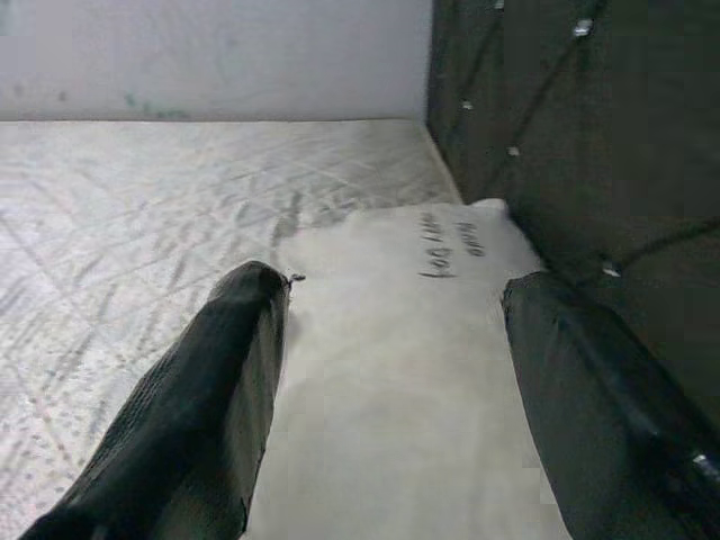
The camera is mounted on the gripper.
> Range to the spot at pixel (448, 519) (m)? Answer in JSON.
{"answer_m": 0.258}
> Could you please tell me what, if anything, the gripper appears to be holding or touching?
The gripper's two dark fingers are on either side of a soft white item and appear to be touching it.
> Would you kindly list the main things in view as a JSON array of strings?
["two dark gripper fingers", "soft white item with dark handwriting", "pale surface with a criss-cross pattern", "dark panel with shiny studs", "pale wall"]
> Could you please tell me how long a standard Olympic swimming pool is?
A standard Olympic swimming pool is 50 metres long.
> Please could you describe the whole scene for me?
Two dark gripper fingers reach in from the bottom of the view, with a soft white item between them that has dark handwriting near its far end. It lies on a pale surface with a criss-cross pattern. A dark panel with shiny studs stands on the right, and a pale wall is at the back.
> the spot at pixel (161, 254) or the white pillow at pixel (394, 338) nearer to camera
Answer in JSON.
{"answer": "white pillow at pixel (394, 338)"}
